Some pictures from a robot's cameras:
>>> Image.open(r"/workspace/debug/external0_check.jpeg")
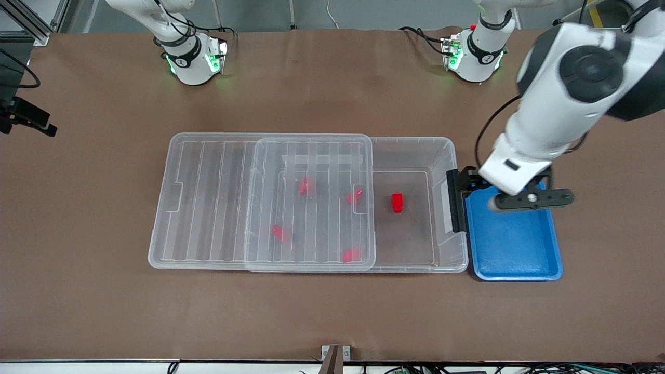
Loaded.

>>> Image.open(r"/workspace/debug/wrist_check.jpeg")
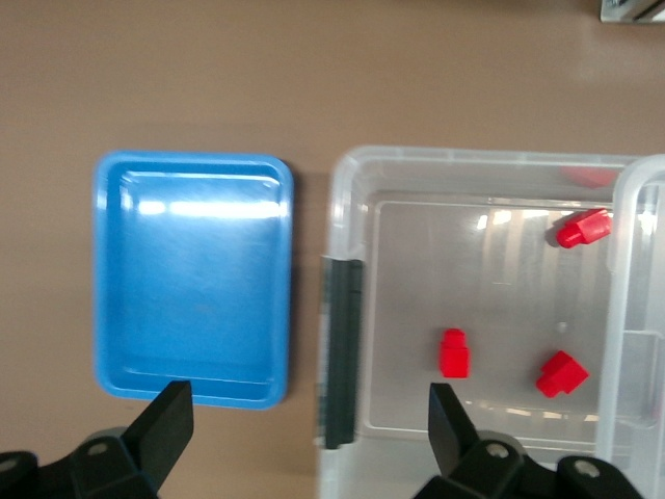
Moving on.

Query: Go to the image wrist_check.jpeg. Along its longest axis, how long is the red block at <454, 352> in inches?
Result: ~2.3 inches
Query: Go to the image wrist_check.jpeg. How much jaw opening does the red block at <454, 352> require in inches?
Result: ~1.5 inches
